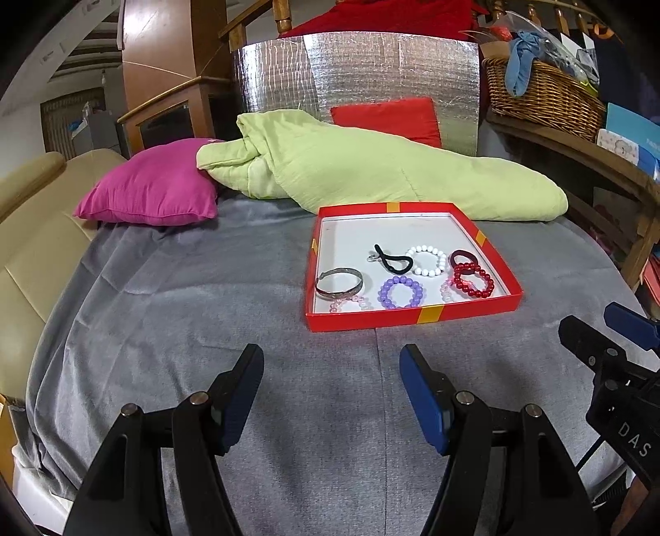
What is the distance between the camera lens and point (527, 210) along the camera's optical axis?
1.350 feet

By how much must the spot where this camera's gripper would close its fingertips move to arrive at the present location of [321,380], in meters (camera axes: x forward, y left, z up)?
(0.100, 0.008, -0.059)

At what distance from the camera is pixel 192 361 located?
0.254 meters

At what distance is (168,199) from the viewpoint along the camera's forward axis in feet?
1.490

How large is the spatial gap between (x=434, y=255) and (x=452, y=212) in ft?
0.519

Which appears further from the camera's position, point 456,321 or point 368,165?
point 368,165

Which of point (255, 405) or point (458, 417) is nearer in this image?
point (458, 417)

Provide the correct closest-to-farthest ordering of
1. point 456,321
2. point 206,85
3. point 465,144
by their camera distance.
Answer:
point 456,321 < point 206,85 < point 465,144

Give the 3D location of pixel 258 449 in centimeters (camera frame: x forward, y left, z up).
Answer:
(17.9, 6.2, -14.4)

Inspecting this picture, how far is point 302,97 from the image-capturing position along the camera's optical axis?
817 mm

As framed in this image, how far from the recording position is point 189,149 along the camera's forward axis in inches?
20.52

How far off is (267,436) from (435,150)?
570 millimetres

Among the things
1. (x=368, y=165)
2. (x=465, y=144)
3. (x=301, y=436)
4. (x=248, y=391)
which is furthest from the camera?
(x=465, y=144)

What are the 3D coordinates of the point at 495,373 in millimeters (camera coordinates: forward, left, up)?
(205, -168, -92)

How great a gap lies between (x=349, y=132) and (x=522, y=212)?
1.349 ft

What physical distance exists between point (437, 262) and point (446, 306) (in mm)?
109

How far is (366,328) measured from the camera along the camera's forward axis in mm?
277

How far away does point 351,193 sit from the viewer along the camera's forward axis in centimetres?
46.5

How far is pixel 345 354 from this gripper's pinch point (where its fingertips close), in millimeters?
130

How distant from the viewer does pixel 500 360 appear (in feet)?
0.702

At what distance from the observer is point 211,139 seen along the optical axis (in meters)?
0.611

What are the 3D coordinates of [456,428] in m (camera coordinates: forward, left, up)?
(0.063, -0.040, -0.046)

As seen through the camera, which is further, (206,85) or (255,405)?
(206,85)

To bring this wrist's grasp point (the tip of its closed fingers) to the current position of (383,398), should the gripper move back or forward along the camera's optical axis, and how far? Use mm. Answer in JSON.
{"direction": "forward", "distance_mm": 80}

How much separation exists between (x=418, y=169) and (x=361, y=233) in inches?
7.22

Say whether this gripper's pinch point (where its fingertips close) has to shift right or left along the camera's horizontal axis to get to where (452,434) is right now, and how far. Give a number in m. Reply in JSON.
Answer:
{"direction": "right", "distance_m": 0.039}

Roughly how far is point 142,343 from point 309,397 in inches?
10.06
